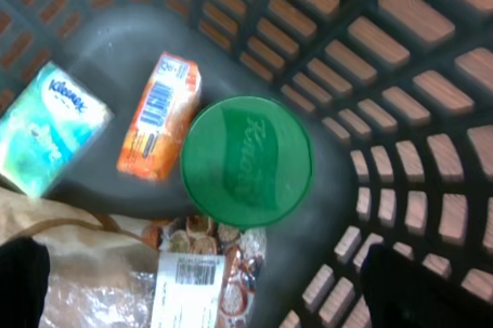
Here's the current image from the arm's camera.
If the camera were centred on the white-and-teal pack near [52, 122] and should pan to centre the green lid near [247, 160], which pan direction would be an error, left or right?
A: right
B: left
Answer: B
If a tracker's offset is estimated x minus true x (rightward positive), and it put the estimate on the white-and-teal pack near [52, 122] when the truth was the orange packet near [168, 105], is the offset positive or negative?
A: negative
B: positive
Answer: A
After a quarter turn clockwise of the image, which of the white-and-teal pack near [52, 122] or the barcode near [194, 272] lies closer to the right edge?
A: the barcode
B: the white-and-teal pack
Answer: B
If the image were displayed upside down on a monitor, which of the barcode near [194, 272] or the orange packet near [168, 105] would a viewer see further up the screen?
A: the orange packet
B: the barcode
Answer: B
